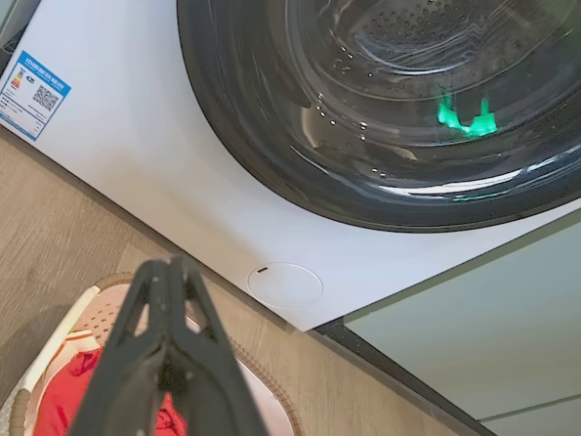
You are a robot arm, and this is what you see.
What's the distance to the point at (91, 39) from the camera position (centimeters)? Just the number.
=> 48.2
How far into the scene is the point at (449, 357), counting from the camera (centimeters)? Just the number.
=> 89.3
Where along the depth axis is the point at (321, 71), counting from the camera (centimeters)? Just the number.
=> 51.5
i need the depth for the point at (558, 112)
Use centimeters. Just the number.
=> 52.3
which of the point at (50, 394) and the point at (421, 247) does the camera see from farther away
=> point at (421, 247)
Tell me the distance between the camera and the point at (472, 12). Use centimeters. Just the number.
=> 48.9
